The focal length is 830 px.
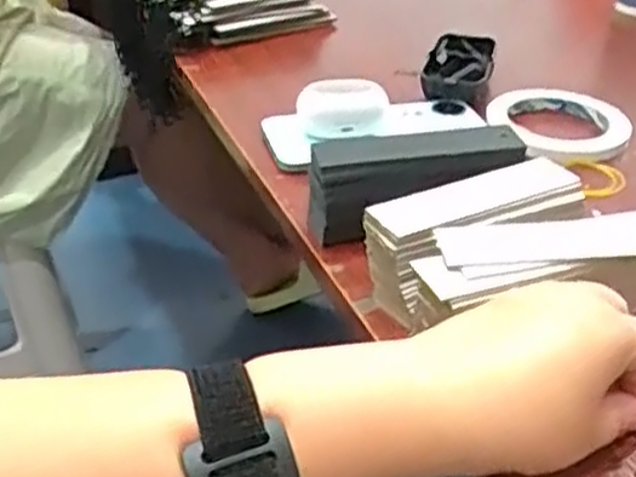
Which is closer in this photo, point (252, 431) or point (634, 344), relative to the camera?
point (252, 431)

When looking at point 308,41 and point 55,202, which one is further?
point 55,202

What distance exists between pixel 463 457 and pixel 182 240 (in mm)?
1582

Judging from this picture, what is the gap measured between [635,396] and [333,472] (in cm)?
15.4

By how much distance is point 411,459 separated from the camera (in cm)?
29.9

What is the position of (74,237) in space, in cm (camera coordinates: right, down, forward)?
(-53.3, -0.1, 184.3)

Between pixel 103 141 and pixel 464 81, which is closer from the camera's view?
pixel 464 81

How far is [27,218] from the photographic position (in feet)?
3.821

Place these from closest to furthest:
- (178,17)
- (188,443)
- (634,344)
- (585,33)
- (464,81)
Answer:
1. (188,443)
2. (634,344)
3. (464,81)
4. (178,17)
5. (585,33)

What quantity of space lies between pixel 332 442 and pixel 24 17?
992mm

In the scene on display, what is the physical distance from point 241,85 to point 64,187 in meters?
0.437

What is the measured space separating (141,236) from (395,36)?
0.989m

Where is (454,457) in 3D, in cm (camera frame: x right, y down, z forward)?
(5.0, 8.0, 30.3)

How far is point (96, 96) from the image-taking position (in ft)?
3.707

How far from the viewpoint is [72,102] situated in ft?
3.684

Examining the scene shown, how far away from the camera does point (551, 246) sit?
1.341 ft

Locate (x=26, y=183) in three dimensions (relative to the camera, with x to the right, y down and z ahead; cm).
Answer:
(-39.2, -7.4, 113.2)

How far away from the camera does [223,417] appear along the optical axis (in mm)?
280

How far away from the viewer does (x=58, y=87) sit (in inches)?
43.48

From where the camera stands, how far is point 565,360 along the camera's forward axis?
0.314 m

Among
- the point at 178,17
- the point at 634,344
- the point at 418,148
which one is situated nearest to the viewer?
the point at 634,344

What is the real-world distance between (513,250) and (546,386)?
0.356ft

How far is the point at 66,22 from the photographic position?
1293 mm
